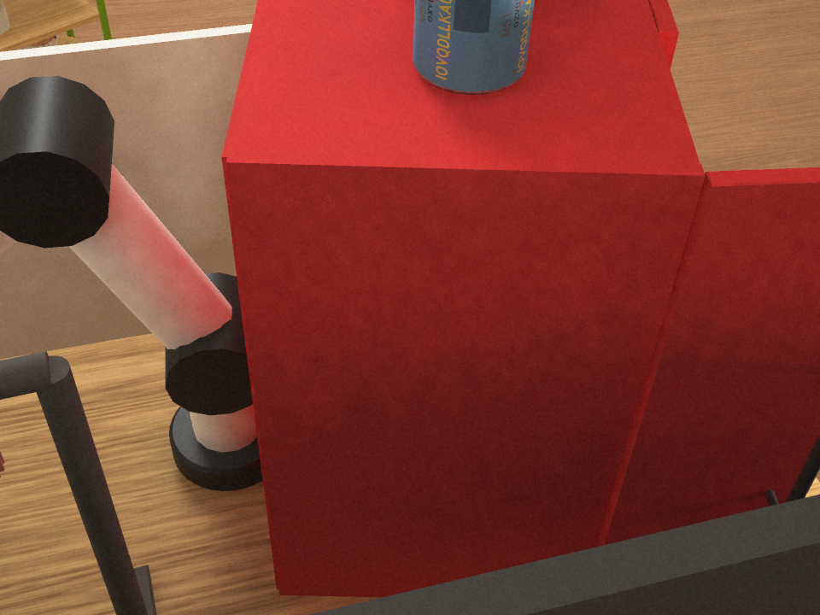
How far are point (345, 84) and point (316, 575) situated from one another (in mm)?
466

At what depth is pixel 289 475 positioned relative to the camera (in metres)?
0.803

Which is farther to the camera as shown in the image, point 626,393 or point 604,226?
point 626,393

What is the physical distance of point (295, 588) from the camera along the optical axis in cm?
92.7

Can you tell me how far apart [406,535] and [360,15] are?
427mm

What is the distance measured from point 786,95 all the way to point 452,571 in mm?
2228

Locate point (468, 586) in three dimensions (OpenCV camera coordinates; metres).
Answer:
(0.022, 0.104, 0.379)

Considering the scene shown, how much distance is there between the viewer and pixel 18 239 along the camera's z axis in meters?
0.762

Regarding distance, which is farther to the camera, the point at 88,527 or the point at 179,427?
the point at 179,427

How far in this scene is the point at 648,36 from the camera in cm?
70.1

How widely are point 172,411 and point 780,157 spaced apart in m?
1.931

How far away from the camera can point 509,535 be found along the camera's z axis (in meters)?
0.862

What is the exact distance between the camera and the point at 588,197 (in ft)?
1.975

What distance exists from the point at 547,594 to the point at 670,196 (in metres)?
0.300

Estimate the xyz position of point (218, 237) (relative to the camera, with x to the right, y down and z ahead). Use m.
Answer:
(-0.294, -0.107, 1.555)

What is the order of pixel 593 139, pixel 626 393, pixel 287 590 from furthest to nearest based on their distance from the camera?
pixel 287 590
pixel 626 393
pixel 593 139

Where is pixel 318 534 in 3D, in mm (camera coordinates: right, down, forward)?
(-78, 193, 863)

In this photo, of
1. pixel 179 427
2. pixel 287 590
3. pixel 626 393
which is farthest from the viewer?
pixel 179 427

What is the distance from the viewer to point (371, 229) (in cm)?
62.1

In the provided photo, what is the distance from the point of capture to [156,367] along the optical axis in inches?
44.39

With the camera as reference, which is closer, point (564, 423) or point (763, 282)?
point (763, 282)

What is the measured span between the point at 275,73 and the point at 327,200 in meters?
0.106

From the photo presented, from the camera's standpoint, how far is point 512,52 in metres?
0.626
